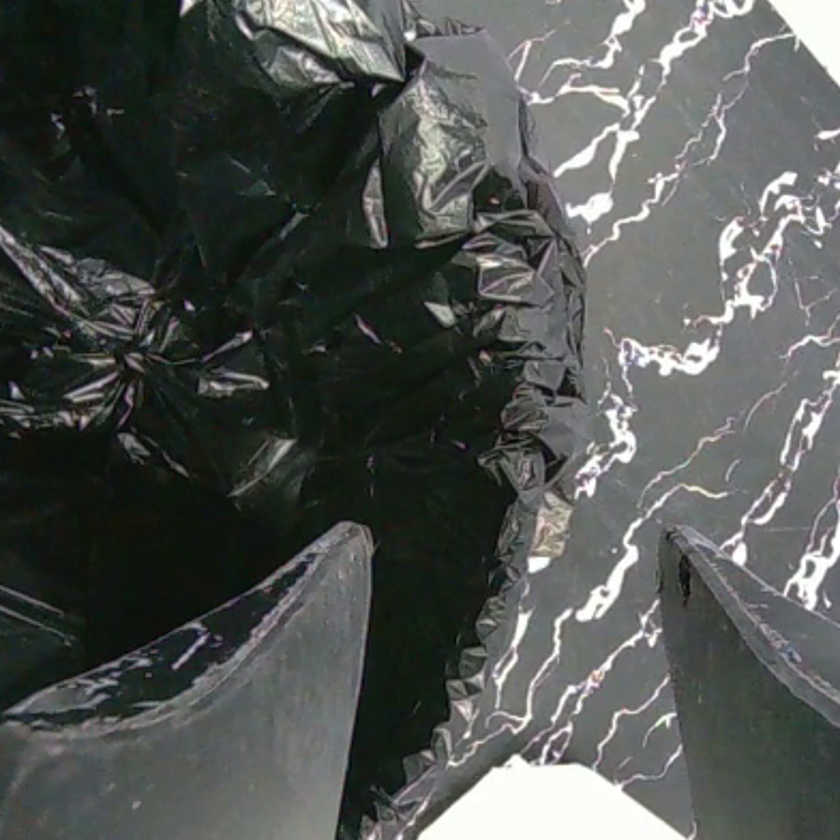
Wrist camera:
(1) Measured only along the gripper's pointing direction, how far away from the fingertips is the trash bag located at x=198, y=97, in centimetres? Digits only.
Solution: 9.4
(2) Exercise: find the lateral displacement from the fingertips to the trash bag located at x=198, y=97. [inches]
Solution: left 2.8
